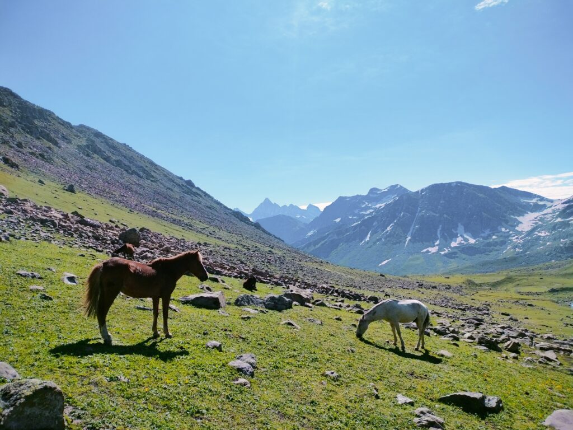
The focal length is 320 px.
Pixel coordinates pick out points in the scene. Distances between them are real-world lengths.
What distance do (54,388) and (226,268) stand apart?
3841 cm

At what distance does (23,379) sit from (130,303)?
1087 centimetres

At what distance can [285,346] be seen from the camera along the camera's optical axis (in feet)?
52.8

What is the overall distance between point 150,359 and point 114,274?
348cm

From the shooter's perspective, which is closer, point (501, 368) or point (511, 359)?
point (501, 368)

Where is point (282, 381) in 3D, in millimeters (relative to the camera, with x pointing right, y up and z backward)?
(-163, -6455, -12328)

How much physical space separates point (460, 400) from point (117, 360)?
13593 mm

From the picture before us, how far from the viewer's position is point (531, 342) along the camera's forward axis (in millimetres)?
33969

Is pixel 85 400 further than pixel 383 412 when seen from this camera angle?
No

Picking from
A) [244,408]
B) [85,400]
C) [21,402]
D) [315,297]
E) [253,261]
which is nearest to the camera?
[21,402]

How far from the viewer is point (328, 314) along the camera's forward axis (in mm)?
28156

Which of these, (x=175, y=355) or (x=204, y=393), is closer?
(x=204, y=393)

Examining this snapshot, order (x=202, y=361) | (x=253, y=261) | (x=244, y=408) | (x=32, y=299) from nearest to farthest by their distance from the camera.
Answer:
(x=244, y=408), (x=202, y=361), (x=32, y=299), (x=253, y=261)

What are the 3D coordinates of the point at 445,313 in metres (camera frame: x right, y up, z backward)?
(26.99, -16.71, -54.09)

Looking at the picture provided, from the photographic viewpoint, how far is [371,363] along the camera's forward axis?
16438 millimetres

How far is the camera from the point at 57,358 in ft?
32.3

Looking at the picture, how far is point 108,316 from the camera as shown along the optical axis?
15016 mm

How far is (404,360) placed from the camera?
1833 cm

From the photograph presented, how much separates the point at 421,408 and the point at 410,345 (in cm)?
1148

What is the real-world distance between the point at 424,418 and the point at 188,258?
445 inches

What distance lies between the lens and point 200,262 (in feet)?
48.4

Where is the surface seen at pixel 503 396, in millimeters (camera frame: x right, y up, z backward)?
(10571, -8852, -15500)

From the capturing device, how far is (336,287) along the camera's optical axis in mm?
64750
